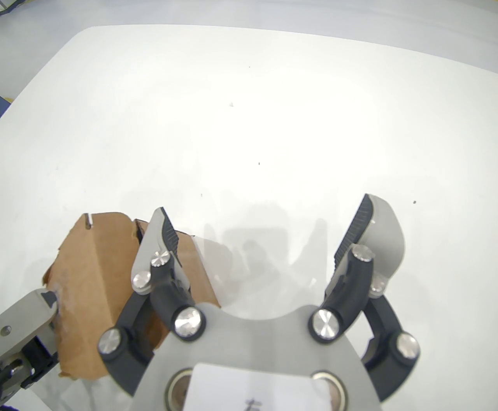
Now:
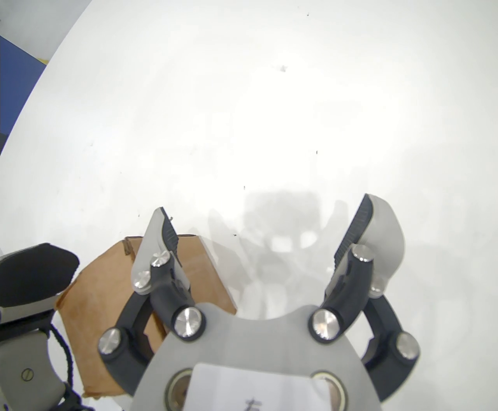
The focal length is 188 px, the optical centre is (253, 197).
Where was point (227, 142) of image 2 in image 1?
[187, 160]
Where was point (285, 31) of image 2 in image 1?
[232, 78]
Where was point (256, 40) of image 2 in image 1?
[211, 84]
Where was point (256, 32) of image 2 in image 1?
[211, 78]
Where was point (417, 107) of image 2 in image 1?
[328, 129]
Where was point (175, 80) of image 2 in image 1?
[142, 112]
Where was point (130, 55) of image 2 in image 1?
[101, 91]
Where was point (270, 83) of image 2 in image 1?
[222, 115]
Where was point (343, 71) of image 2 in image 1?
[275, 106]
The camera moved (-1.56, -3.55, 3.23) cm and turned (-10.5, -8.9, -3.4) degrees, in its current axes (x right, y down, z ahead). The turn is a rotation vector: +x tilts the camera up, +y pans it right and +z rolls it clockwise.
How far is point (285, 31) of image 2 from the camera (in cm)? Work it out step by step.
Match in image 1: (232, 78)
Lens distortion: too large to triangulate
Depth by eye ≈ 21.2 cm
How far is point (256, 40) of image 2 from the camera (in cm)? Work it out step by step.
Match in image 1: (211, 84)
Lens distortion: too large to triangulate
Depth by eye ≈ 21.9 cm
